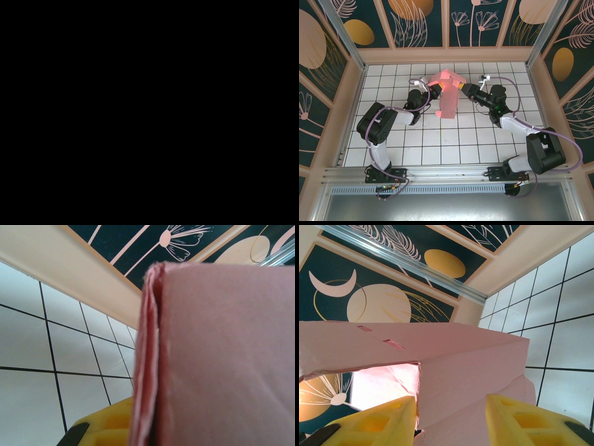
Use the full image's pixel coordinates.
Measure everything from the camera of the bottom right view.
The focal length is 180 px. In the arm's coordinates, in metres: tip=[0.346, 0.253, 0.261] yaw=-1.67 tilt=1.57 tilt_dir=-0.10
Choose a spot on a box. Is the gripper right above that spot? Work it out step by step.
Box: at (474, 363)
Going straight down, the gripper lands at: (450, 404)
Gap right in the image: about 0.008 m
Gap up in the image: about 0.036 m
Image right, in the arm's axes = (cos(yaw), sin(yaw)) = (cos(-1.67), sin(-1.67)) = (-0.099, -0.995)
Image up, in the arm's axes = (-sin(yaw), cos(yaw)) = (0.995, -0.099)
Move = gap right * image right + gap up * image up = 0.008 * (-0.099, -0.995) + 0.036 * (0.995, -0.099) = (0.035, -0.012) m
New position = tip + move = (0.346, 0.253) + (0.035, -0.012) = (0.381, 0.241) m
Length of the move = sqrt(0.035^2 + (-0.012)^2) = 0.037 m
Lined up (within 0.02 m)? 0.037 >= 0.02, so no
